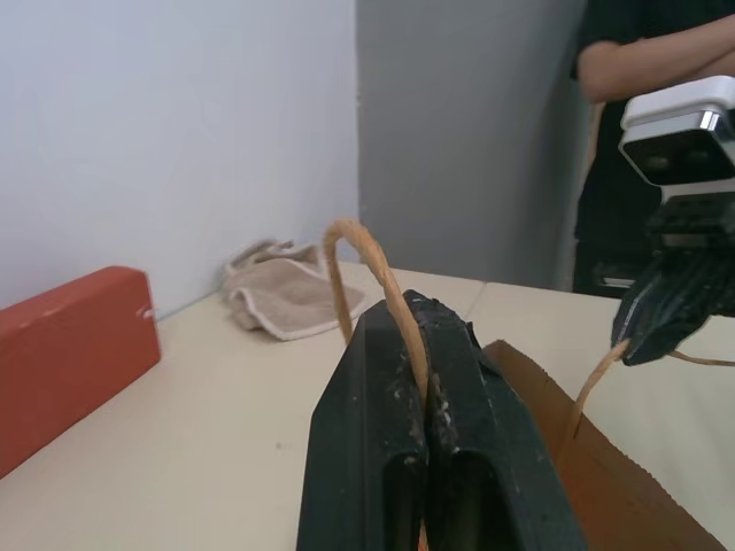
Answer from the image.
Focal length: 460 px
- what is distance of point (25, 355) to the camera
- ~43 cm
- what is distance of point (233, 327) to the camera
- ~66 cm
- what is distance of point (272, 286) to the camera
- ~71 cm
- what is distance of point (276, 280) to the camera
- ~73 cm
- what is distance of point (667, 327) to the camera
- ~19 cm
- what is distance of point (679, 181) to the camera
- ~23 cm
